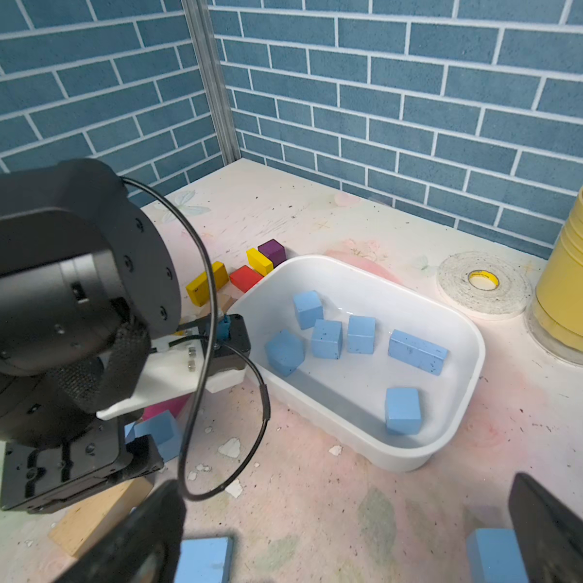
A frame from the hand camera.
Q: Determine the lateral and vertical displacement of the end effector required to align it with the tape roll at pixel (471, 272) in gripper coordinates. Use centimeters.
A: Right by 19.0 cm; down by 9.0 cm.
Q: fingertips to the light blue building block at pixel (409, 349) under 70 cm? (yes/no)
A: Yes.
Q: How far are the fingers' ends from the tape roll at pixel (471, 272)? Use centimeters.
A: Approximately 43.9 cm.
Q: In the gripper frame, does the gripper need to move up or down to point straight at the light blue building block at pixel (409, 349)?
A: Down.
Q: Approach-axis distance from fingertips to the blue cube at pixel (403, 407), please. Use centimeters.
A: Approximately 17.3 cm.
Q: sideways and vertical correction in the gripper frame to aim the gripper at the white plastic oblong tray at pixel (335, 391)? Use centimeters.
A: Left by 0.6 cm; down by 15.2 cm.
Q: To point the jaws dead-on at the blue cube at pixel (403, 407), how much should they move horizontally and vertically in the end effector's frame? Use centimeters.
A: Right by 5.9 cm; down by 13.2 cm.
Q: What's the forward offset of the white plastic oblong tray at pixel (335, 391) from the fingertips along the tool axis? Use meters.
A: Approximately 0.216 m.
